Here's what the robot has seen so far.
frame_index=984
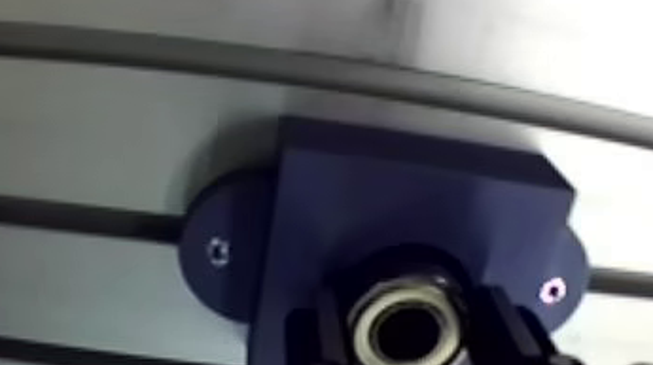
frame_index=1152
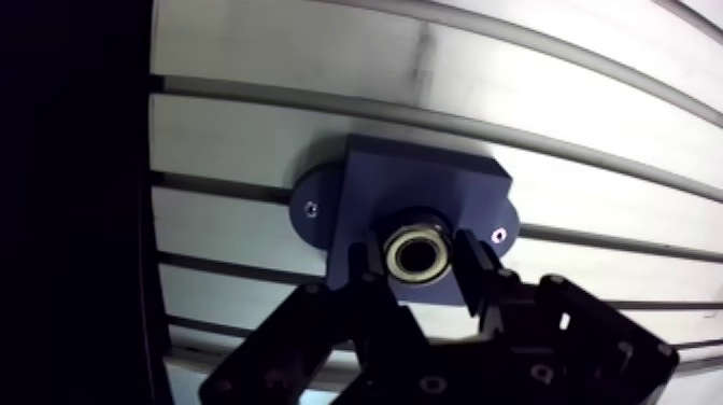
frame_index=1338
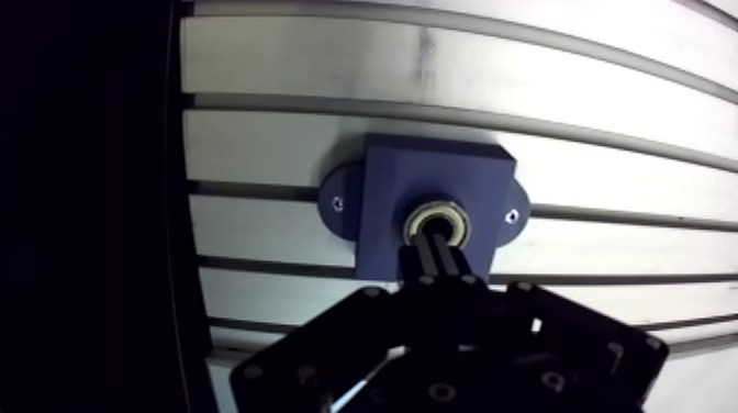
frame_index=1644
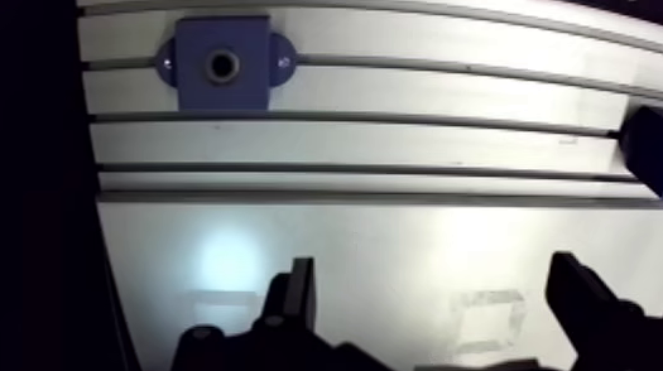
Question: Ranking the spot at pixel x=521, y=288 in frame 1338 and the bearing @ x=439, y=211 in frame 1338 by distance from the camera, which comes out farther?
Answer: The bearing @ x=439, y=211 in frame 1338

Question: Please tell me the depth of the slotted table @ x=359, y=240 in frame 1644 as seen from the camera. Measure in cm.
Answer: 46.7 centimeters

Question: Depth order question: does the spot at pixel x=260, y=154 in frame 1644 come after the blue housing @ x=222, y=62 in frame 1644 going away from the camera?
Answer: Yes

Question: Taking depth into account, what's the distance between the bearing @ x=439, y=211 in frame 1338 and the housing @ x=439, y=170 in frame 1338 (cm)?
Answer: 2.0 centimeters

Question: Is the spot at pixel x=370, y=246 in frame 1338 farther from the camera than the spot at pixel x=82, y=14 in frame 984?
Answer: Yes

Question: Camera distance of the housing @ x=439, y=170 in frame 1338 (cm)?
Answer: 20.1 centimeters

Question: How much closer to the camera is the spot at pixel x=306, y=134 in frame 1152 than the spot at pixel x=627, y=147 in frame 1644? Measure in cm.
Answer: 24.3 centimeters

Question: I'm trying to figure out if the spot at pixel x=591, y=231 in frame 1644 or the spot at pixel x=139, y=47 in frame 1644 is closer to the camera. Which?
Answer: The spot at pixel x=139, y=47 in frame 1644

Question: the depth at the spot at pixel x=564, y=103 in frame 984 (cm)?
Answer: 20.0 centimeters

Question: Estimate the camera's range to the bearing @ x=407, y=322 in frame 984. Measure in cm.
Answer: 18.1 centimeters

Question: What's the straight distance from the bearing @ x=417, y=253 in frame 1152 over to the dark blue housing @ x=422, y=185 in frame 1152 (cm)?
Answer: 3.0 centimeters

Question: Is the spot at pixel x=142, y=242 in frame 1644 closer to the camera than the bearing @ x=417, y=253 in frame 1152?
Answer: No

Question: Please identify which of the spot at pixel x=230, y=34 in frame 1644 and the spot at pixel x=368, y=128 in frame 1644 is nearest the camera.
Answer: The spot at pixel x=230, y=34 in frame 1644

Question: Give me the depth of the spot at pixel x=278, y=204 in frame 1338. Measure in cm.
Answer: 23.6 centimeters

